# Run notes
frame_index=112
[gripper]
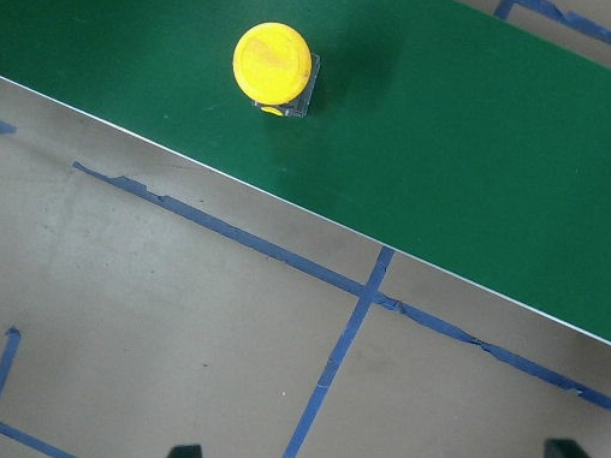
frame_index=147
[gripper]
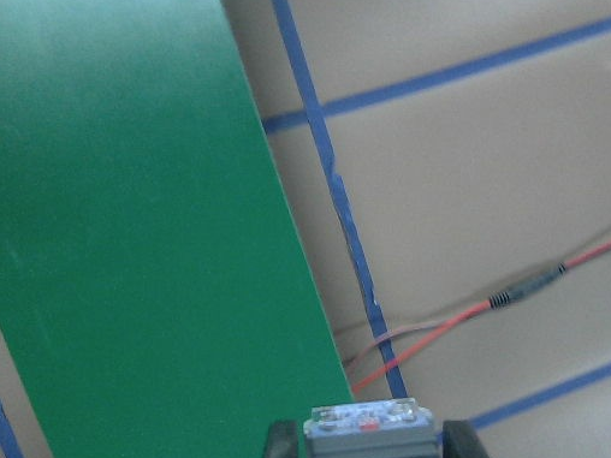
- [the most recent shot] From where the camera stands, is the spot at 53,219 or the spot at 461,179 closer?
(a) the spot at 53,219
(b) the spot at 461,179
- a
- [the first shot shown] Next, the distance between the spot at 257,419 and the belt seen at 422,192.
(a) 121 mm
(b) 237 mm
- b
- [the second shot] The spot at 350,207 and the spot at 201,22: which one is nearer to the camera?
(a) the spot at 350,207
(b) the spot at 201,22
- b
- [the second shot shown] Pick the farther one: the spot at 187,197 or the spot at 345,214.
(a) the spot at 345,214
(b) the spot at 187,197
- a
